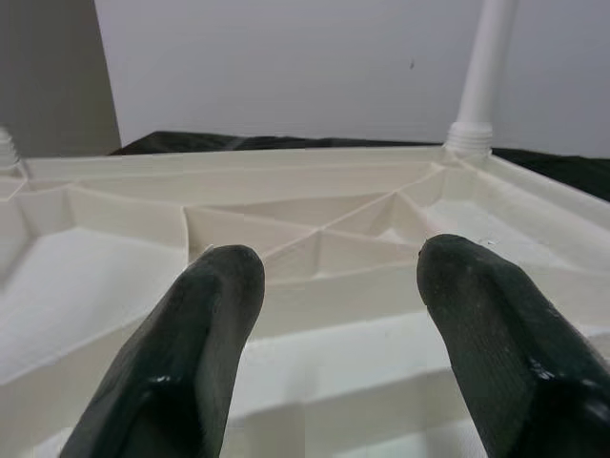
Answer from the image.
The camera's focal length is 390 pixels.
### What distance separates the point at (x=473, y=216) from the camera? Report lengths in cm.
Approx. 37.1 centimetres

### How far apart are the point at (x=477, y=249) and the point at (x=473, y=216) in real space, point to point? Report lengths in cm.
Approx. 31.2 centimetres

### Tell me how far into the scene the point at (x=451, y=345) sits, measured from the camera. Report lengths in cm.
Approx. 8.6 centimetres

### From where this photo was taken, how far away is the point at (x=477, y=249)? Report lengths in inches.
Approx. 3.3 inches

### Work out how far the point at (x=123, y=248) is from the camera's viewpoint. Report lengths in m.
Approx. 0.288 metres

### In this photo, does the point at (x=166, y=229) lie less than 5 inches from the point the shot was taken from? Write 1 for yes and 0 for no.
0

